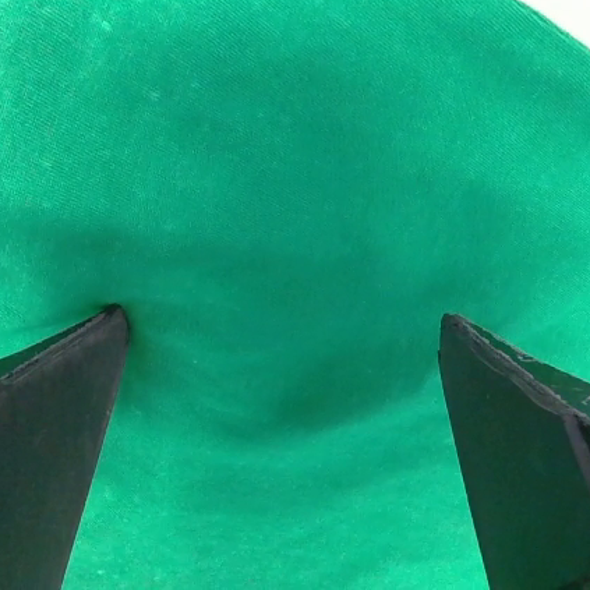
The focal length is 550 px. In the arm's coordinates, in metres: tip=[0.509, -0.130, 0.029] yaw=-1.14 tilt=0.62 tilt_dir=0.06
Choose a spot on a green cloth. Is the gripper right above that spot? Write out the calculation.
Green cloth: at (290, 140)
Going straight down, the gripper lands at: (275, 314)
Offset right in the picture ≈ 0.004 m
Offset up in the picture ≈ 0.049 m
Picture right, in the arm's axes = (cos(yaw), sin(yaw)) = (cos(-1.14), sin(-1.14)) = (0.418, -0.909)
Picture up, in the arm's axes = (-sin(yaw), cos(yaw)) = (0.909, 0.418)
Move = offset right * picture right + offset up * picture up = 0.004 * (0.418, -0.909) + 0.049 * (0.909, 0.418) = (0.046, 0.017) m
Goal = tip + move = (0.509, -0.130) + (0.046, 0.017) = (0.555, -0.113) m
Length of the move = sqrt(0.046^2 + 0.017^2) = 0.049 m
Lined up (within 0.02 m)? 0.049 >= 0.02, so no
